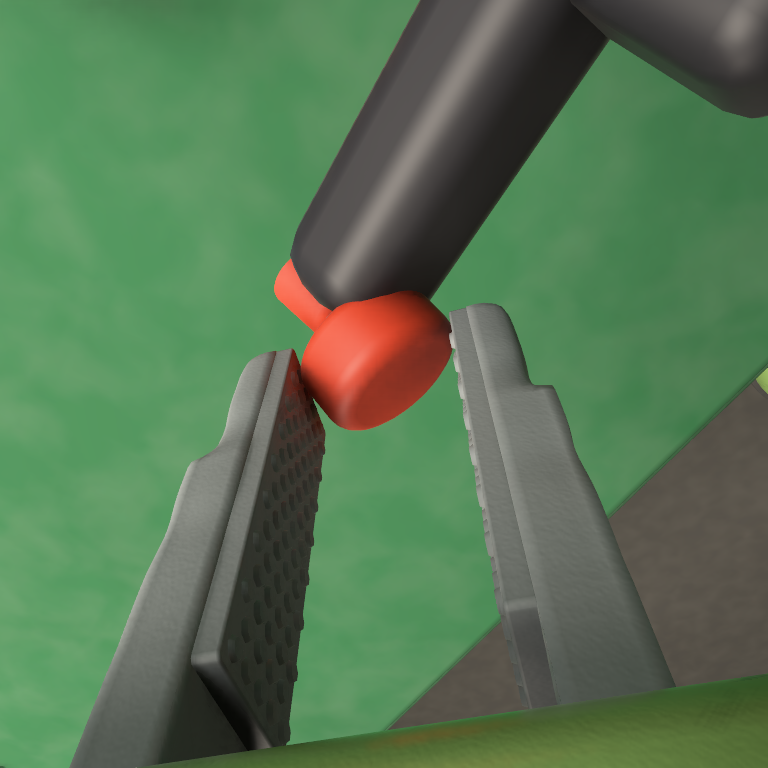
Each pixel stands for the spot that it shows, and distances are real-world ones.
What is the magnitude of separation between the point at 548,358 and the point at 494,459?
302mm

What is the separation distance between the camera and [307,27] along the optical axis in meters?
0.290

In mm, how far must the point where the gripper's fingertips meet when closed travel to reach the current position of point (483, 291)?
220

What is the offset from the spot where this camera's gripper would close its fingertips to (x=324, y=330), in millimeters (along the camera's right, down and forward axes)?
(-11, -1, -25)

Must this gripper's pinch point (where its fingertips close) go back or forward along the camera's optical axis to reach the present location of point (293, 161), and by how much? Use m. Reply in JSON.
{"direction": "forward", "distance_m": 0.174}

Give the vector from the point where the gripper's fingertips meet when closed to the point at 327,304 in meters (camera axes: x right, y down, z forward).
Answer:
(-0.010, -0.006, -0.022)

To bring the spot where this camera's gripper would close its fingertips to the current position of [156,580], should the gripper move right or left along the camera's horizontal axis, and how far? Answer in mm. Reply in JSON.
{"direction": "left", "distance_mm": 28}

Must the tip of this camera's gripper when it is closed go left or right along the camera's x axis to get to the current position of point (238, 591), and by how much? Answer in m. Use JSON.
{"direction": "left", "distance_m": 0.018}

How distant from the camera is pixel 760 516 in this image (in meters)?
1.413

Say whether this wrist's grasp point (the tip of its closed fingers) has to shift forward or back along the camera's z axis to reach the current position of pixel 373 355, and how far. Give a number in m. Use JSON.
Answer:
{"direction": "back", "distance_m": 0.029}

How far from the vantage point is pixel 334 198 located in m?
0.117

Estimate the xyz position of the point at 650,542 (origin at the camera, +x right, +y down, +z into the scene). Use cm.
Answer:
(57.9, 34.4, 145.4)

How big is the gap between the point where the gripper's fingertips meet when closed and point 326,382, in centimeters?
2.8

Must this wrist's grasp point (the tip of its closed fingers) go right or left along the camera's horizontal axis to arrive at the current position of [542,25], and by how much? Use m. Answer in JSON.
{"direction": "right", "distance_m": 0.023}

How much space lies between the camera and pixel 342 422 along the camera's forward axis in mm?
127

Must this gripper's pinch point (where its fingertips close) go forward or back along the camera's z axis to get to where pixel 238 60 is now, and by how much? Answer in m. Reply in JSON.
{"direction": "forward", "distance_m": 0.151}

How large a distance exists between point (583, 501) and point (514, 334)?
4.5cm

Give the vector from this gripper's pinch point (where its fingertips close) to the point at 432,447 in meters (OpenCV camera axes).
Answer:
(0.030, 0.048, 0.266)

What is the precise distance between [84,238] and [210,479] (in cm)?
28.8

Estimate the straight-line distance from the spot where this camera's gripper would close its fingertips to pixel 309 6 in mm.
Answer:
209
